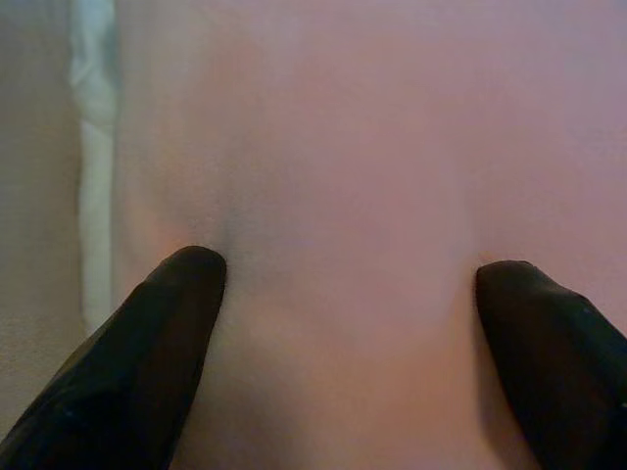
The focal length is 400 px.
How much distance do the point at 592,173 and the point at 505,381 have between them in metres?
0.06

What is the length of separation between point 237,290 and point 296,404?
0.03 meters

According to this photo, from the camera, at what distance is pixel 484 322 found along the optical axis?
90 mm

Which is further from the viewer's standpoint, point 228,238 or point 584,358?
point 228,238

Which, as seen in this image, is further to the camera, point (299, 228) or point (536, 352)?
point (299, 228)

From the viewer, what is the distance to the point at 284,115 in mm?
101

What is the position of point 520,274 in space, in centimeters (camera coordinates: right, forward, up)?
(4.4, 8.6, -0.8)

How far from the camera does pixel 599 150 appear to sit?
0.10 m

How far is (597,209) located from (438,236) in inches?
1.74

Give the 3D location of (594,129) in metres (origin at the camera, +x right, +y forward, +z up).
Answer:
(0.073, 0.105, 0.029)

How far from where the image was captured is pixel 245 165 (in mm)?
101

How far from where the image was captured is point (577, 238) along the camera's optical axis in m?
0.10

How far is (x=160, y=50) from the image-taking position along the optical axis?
110 millimetres

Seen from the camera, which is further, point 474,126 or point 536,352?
point 474,126

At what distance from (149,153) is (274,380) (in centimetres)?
6.9

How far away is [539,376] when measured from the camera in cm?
7.2

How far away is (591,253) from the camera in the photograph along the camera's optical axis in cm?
10.0

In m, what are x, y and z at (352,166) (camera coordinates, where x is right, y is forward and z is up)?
(0.008, 0.097, 0.017)

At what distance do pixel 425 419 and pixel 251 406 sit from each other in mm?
37

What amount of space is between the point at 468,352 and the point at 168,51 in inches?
4.30

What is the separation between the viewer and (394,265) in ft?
0.30
